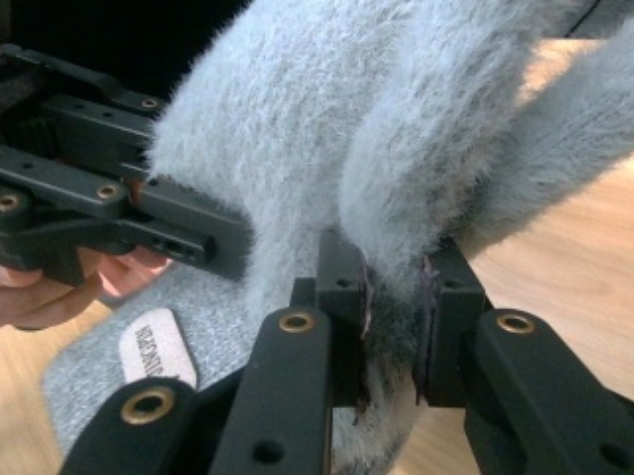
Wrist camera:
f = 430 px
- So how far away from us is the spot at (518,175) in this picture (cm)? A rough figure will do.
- Roughly 8 cm from the viewpoint.
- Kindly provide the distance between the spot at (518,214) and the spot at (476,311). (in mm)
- The distance is about 28 mm.
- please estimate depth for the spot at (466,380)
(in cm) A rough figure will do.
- That's 7 cm.
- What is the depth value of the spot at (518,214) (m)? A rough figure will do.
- About 0.09 m.
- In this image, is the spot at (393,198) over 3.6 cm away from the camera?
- Yep
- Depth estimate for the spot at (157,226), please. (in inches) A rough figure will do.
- 5 in, roughly.
